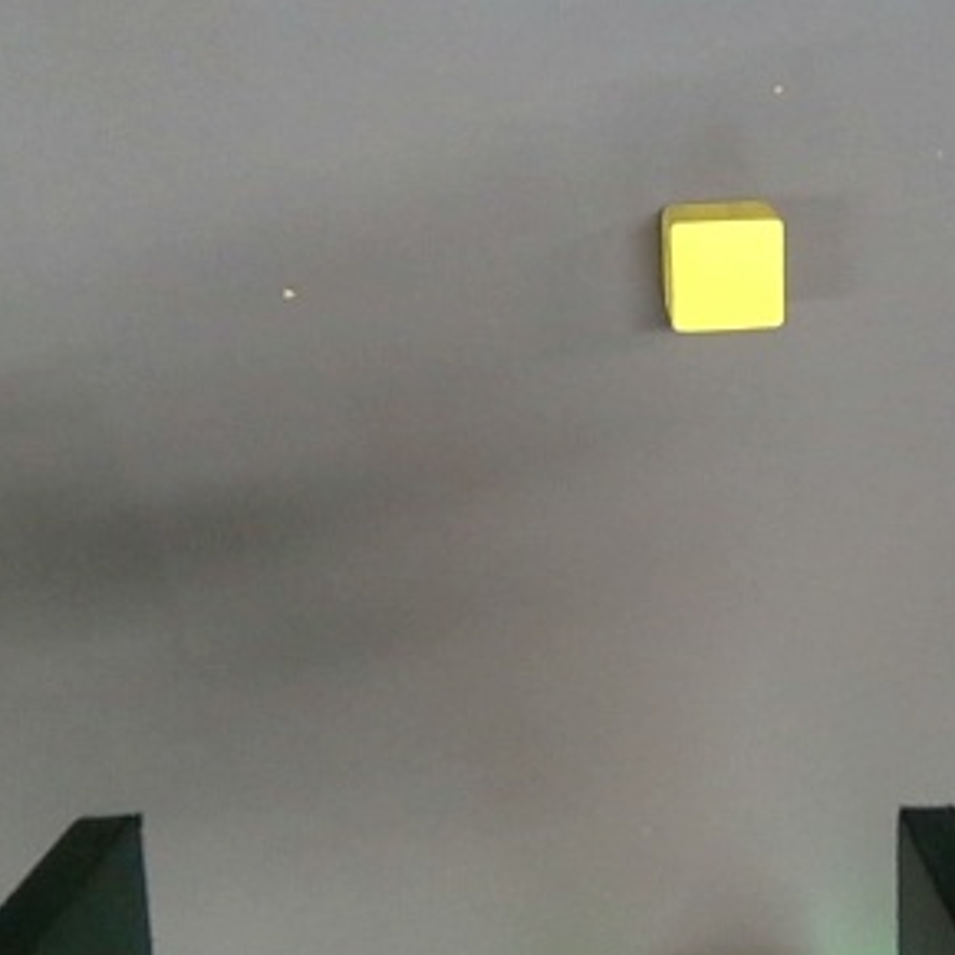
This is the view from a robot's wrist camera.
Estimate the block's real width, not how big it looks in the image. 5.4 cm.
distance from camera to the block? 55.6 cm.
